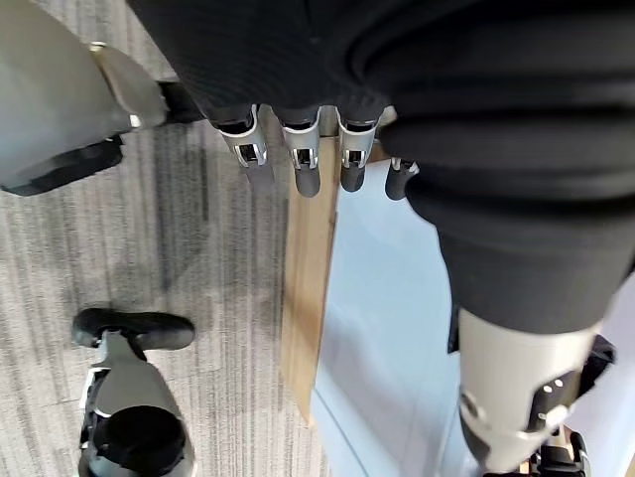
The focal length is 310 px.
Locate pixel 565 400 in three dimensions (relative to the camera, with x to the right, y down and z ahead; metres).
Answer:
(0.056, 0.034, 0.072)

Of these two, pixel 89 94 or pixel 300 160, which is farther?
pixel 89 94

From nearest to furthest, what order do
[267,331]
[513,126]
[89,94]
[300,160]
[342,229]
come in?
[513,126] → [300,160] → [89,94] → [342,229] → [267,331]

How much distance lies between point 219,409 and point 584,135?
771 millimetres

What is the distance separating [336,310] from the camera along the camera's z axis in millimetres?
434

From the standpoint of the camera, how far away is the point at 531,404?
7.4 cm

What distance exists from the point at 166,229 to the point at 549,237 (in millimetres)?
596

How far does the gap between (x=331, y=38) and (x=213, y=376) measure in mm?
703

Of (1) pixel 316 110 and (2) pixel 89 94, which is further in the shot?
(2) pixel 89 94

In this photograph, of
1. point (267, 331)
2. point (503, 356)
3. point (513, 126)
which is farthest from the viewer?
point (267, 331)

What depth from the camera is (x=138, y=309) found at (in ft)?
1.873

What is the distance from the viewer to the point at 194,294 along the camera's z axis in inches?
23.49

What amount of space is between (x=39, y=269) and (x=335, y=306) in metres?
0.492

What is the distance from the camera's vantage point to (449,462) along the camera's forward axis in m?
0.216

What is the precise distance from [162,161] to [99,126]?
0.318 metres

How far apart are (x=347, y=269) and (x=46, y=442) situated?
0.670 metres

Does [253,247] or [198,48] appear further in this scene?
[253,247]

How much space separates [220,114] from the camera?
0.335 ft

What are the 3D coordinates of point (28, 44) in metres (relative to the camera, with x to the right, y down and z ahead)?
(-0.165, -0.118, 0.169)

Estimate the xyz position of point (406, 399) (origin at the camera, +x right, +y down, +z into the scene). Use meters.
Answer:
(0.072, 0.127, 0.275)

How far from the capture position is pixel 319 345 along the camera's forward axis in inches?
19.46

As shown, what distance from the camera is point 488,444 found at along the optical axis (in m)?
0.088

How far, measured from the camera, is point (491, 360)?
72 mm
